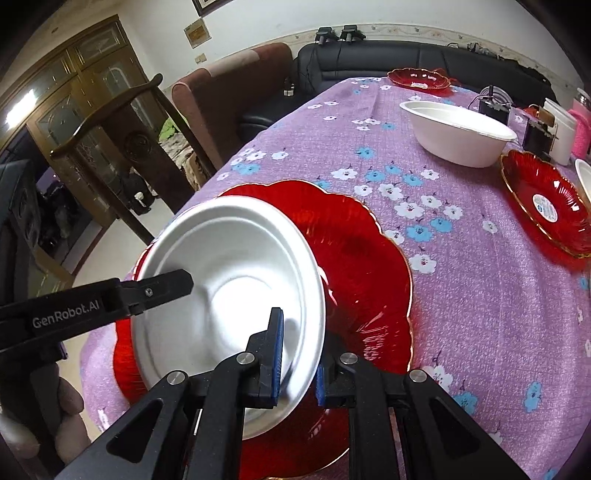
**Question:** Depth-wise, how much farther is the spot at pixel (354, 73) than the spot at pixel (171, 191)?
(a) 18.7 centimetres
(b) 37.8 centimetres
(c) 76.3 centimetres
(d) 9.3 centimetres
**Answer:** (b)

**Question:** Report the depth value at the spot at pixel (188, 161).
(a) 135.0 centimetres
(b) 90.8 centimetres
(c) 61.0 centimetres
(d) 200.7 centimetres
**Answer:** (a)

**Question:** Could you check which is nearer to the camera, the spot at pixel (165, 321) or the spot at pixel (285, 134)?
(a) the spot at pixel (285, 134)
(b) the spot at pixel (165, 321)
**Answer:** (b)

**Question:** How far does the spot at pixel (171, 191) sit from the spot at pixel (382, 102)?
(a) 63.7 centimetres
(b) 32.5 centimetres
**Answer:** (a)

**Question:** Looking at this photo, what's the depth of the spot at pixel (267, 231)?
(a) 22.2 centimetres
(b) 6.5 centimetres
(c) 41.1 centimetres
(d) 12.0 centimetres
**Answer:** (d)

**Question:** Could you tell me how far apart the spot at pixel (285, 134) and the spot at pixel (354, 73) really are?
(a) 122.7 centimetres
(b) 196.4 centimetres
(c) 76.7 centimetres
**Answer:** (a)

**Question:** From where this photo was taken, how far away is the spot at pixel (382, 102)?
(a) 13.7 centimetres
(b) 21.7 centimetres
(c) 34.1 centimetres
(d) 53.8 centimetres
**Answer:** (c)

